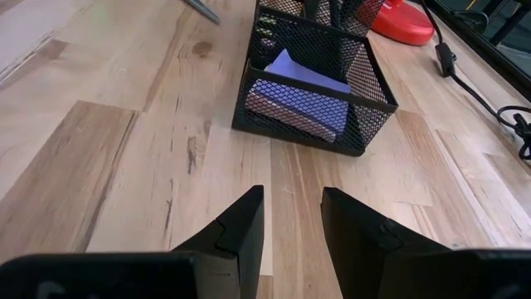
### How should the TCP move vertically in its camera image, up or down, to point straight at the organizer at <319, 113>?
up

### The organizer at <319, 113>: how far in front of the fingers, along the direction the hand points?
0.089 meters

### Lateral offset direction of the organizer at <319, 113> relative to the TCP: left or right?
right

